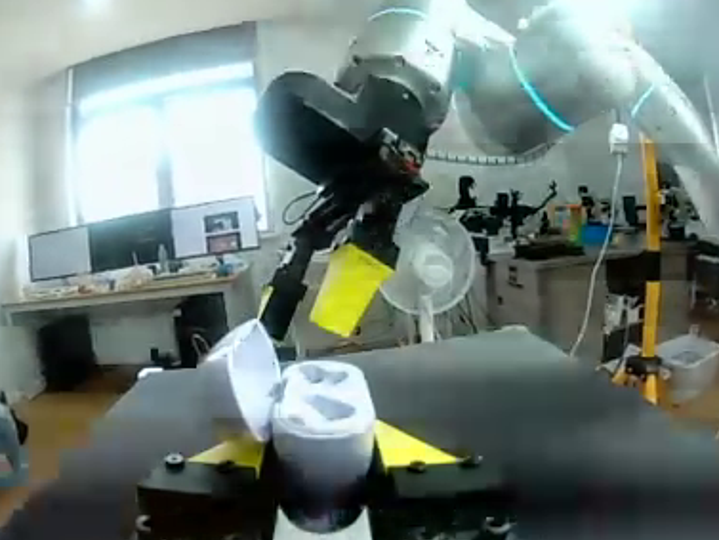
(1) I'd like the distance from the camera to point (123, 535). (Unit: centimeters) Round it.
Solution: 23
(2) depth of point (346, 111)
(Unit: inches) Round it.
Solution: 9
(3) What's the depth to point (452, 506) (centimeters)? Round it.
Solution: 7
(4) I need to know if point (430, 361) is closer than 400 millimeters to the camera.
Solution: No
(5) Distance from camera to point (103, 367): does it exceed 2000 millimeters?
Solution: Yes
